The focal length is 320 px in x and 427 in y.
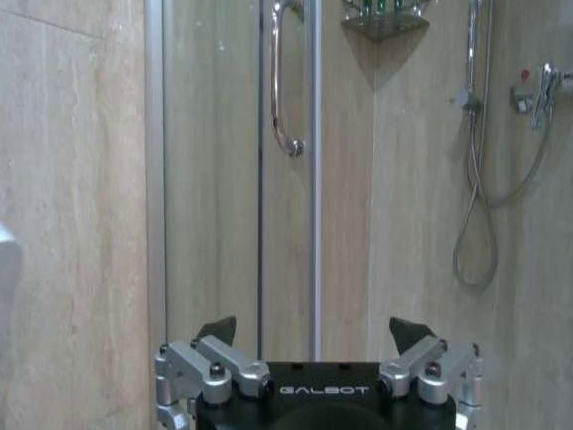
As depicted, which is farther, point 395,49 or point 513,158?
point 395,49

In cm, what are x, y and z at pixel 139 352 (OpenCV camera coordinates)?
(-33.4, 23.3, 73.6)

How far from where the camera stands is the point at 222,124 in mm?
527

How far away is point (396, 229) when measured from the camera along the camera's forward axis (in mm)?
1110

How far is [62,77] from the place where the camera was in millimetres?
622

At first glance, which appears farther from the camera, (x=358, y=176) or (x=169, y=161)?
(x=358, y=176)

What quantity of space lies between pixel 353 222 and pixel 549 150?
0.57 meters

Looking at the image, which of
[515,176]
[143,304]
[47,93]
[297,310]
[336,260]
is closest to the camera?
[297,310]

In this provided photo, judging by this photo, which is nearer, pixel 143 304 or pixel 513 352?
pixel 143 304

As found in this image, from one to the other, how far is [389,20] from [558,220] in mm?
668

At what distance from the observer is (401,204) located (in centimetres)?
109.7

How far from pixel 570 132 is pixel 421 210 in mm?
404

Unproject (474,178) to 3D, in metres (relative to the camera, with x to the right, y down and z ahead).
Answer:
(0.552, -0.080, 0.929)

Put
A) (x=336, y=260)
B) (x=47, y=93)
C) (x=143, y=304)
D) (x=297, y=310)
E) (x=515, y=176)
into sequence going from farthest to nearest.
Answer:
(x=336, y=260) → (x=515, y=176) → (x=143, y=304) → (x=47, y=93) → (x=297, y=310)

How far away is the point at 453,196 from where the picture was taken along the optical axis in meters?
0.97

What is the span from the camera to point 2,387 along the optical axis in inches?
23.26

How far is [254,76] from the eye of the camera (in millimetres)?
460

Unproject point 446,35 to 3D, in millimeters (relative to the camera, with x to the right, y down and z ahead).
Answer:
(500, -420, 992)

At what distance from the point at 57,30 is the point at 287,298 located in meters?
0.58

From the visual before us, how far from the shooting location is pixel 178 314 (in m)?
0.69

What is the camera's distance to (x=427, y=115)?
103.2 centimetres

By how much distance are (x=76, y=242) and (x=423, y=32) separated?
3.507ft

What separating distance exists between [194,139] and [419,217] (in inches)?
30.08
